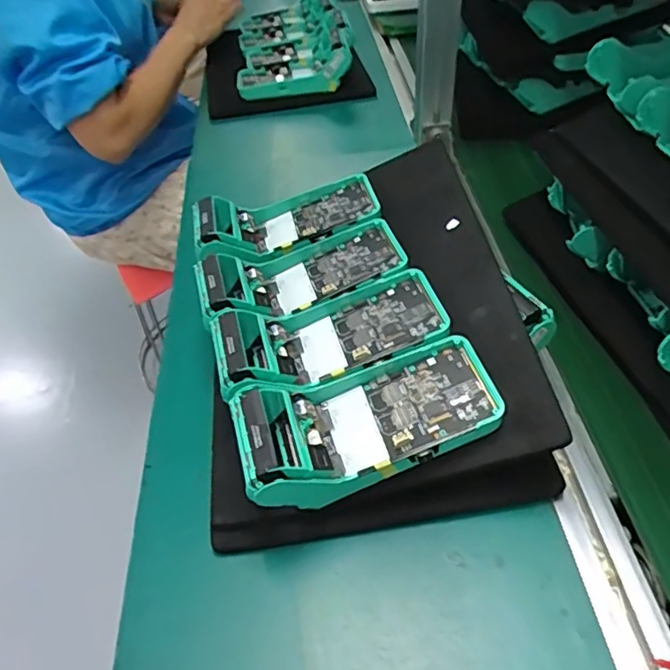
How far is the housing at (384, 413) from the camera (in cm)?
39.9
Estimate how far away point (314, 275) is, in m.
0.477
